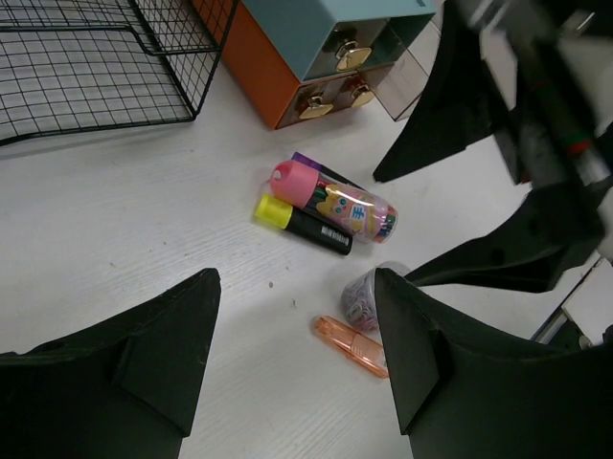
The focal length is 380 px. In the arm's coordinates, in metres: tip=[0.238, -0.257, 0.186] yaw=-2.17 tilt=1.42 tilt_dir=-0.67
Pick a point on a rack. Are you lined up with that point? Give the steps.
Rack: at (88, 64)
Where the gripper would land if lowered vertically: (204, 358)
Gap right in the picture ≈ -0.148 m
Gap up in the picture ≈ 0.255 m
Picture right, in the arm's axes = (cos(yaw), sin(yaw)) = (cos(-2.17), sin(-2.17)) = (-0.564, -0.826)
Picture up, in the arm's axes = (-sin(yaw), cos(yaw)) = (0.826, -0.564)
Move = gap right * picture right + gap up * picture up = -0.148 * (-0.564, -0.826) + 0.255 * (0.826, -0.564) = (0.294, -0.022) m
Target = tip + move = (0.238, -0.257) + (0.294, -0.022) = (0.532, -0.279) m
Distance to move = sqrt(0.294^2 + (-0.022)^2) = 0.295 m
Lined up (within 0.02 m)? 0.295 >= 0.02, so no
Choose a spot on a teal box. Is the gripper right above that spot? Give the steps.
Teal box: at (324, 37)
Where the gripper would land if lowered vertically: (204, 358)
Gap right in the picture ≈ 0.039 m
Gap up in the picture ≈ 0.240 m
Picture right, in the arm's axes = (cos(yaw), sin(yaw)) = (cos(-2.17), sin(-2.17)) = (-0.564, -0.826)
Picture up, in the arm's axes = (-sin(yaw), cos(yaw)) = (0.826, -0.564)
Move = gap right * picture right + gap up * picture up = 0.039 * (-0.564, -0.826) + 0.240 * (0.826, -0.564) = (0.176, -0.168) m
Target = tip + move = (0.238, -0.257) + (0.176, -0.168) = (0.414, -0.425) m
Distance to move = sqrt(0.176^2 + (-0.168)^2) = 0.243 m
Lined up (within 0.02 m)? 0.243 >= 0.02, so no
